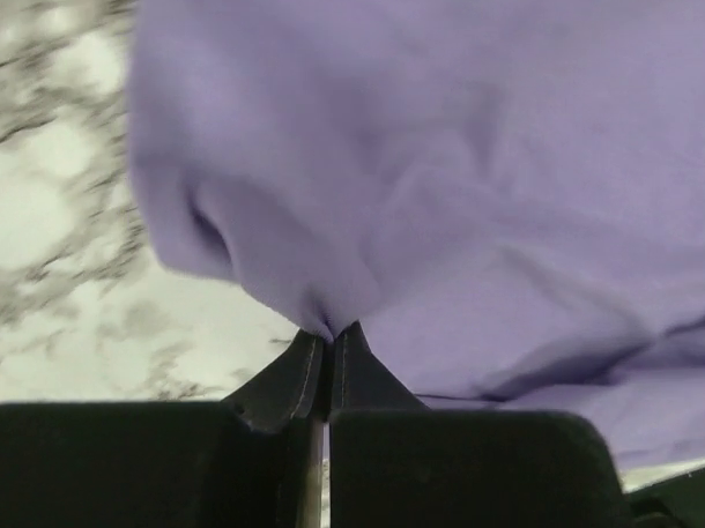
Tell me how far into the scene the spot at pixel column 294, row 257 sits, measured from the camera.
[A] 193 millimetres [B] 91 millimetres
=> A
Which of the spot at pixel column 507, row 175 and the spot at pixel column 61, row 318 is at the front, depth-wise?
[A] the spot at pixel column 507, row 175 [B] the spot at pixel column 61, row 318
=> A
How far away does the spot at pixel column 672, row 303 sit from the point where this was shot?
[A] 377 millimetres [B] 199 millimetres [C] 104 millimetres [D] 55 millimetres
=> B
